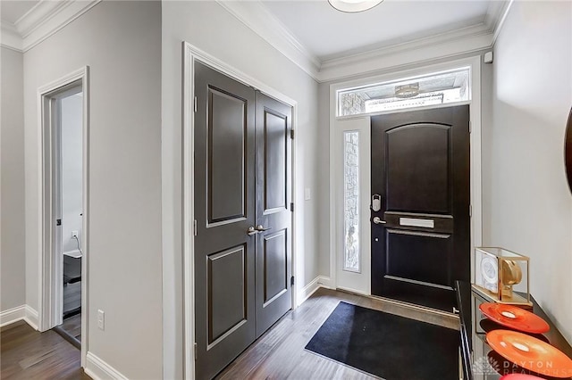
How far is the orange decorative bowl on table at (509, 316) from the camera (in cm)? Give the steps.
Opposite edges: (479, 306), (549, 329)
Real size ≈ 30.0 cm
Size in pixels = √((549 - 479)² + (329 - 306)²) = 74 px
Focal length ≈ 270 px
Distance = focal length · real size / size in pixels = 270 · 30.0 / 74 = 109.5 cm
